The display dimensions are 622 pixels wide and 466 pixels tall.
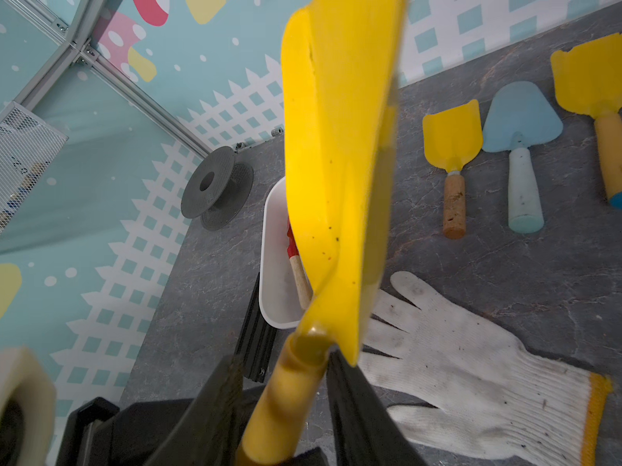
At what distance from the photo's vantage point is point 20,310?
0.47 meters

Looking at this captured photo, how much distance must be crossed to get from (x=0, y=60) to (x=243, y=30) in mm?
493

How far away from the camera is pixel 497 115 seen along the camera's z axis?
14.34 inches

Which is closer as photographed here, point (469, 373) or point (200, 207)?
point (469, 373)

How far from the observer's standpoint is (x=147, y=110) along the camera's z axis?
676mm

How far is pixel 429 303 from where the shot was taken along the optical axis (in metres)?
0.32

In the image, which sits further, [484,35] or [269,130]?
[269,130]

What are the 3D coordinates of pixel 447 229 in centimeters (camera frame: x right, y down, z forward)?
(15.4, -0.5, 31.7)

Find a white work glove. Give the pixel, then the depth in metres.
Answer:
(462, 364), 0.279 metres

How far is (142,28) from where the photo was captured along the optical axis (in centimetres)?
51.5

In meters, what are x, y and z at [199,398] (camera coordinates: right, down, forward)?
(-0.033, 0.044, 0.074)

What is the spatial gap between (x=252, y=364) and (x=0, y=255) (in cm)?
54.0

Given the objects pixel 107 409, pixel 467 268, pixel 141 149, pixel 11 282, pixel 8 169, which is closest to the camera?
pixel 107 409

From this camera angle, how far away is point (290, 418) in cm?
10.1

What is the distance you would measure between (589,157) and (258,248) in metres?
0.47

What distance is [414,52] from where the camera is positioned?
479 mm

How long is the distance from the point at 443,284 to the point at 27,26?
35.53 inches

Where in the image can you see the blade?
(341,162)

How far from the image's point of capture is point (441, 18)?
0.43 m
